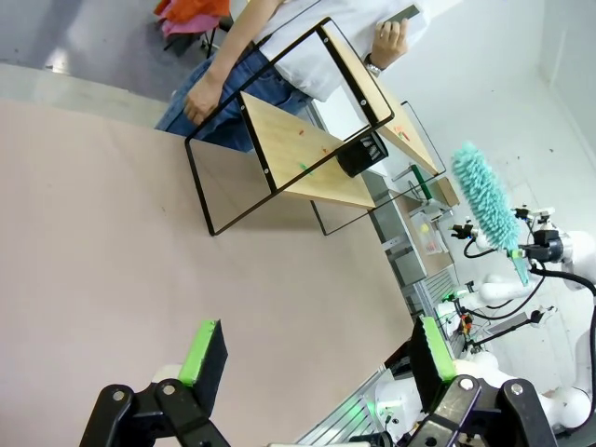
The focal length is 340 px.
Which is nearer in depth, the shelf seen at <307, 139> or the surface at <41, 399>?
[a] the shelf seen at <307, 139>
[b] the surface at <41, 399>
[b]
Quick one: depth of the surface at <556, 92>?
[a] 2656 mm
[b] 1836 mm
[a]
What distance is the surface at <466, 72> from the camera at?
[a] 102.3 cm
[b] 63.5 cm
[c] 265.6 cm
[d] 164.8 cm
[c]
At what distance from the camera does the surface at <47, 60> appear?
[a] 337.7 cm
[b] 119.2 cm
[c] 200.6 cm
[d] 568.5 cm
[b]
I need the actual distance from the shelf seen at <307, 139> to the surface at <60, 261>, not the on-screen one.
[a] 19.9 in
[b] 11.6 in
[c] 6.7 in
[a]
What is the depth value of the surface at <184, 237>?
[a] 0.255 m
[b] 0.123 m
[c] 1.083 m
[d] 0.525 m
[d]
